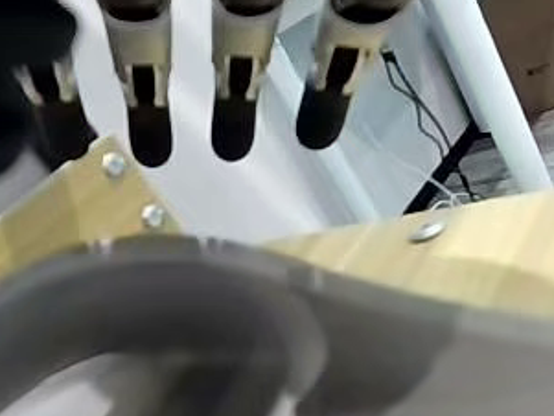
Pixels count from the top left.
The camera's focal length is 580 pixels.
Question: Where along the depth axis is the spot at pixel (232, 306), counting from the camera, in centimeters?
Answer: 17.5

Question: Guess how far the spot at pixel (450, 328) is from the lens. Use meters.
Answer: 0.166

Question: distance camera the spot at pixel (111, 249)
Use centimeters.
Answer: 16.1

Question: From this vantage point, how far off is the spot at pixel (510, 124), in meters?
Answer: 1.229

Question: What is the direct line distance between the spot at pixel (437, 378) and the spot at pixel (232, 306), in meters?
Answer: 0.060

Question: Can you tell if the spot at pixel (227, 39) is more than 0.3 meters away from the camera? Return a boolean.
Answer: false

